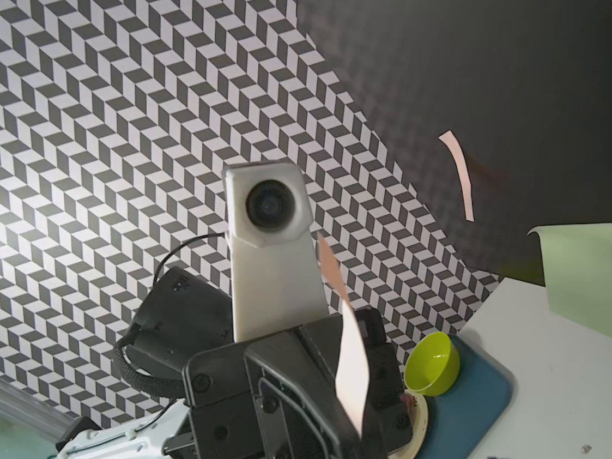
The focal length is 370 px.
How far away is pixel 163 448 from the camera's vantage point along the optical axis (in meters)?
0.29

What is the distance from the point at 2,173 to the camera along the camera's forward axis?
2.028 feet

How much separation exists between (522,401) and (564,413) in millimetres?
55

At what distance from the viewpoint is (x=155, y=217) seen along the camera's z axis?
25.25 inches

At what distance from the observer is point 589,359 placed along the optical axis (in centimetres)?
39.6

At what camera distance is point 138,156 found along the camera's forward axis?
622 mm

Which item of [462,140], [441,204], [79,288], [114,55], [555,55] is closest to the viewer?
[555,55]

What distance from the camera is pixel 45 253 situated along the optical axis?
2.116 feet

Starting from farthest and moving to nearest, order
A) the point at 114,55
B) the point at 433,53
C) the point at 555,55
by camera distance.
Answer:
the point at 114,55 → the point at 433,53 → the point at 555,55

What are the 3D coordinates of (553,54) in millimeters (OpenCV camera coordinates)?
(113, -73, 164)

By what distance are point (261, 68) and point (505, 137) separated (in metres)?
0.46

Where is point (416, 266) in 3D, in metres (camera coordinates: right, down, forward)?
(0.214, 0.068, 0.680)

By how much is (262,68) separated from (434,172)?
353 millimetres

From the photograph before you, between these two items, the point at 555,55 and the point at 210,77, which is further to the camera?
the point at 210,77

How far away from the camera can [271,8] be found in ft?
1.94

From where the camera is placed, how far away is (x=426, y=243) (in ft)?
2.21

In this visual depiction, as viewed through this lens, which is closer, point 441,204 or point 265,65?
point 441,204

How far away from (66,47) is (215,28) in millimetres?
216

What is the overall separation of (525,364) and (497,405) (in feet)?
0.21

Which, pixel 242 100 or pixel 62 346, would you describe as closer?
pixel 242 100

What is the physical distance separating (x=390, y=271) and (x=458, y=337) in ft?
0.53

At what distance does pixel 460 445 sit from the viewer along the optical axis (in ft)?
1.51

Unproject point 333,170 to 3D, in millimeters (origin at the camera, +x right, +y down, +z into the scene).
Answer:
(52, -91, 641)
